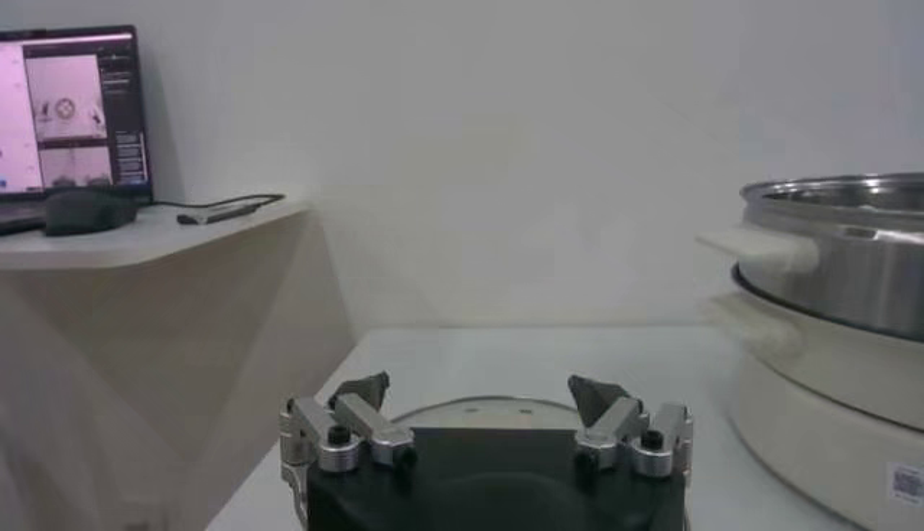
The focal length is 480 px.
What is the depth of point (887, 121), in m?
0.593
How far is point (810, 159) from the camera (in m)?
0.614
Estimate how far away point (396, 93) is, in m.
0.661
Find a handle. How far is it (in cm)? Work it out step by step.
Pixel: (781, 251)
Opposite edges: (698, 235), (817, 259)
Size in pixels = sqrt((817 - 698)**2 + (259 - 235)**2) = 121 px
Actual size ~ 8.6 cm
Distance = focal length * actual size / size in pixels = 480 * 8.6 / 121 = 34.1 cm
